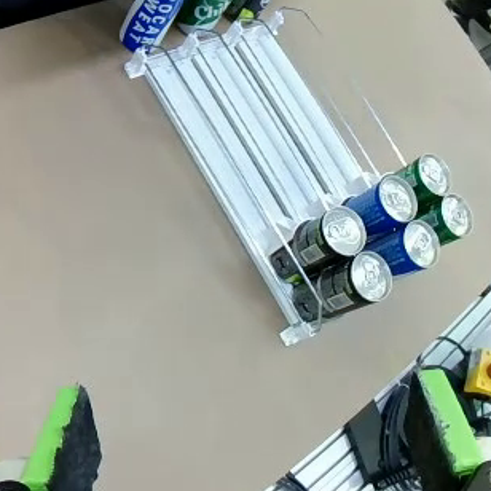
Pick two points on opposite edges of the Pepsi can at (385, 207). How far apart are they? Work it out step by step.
Real span ≈ 4.8 cm
Opposite edges: (373, 187), (397, 227)
Span in pixels = √((397 − 373)² + (227 − 187)²) = 47 px
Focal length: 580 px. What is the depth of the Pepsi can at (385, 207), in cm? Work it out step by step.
Distance = focal length × real span ÷ span in pixels = 580 × 4.8 ÷ 47 = 59.2 cm
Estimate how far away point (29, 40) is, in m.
0.628
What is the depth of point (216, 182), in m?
0.659
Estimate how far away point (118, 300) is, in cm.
57.8
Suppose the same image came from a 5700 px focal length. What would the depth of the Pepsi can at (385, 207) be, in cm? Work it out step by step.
Distance = focal length × real span ÷ span in pixels = 5700 × 4.8 ÷ 47 = 582.1 cm
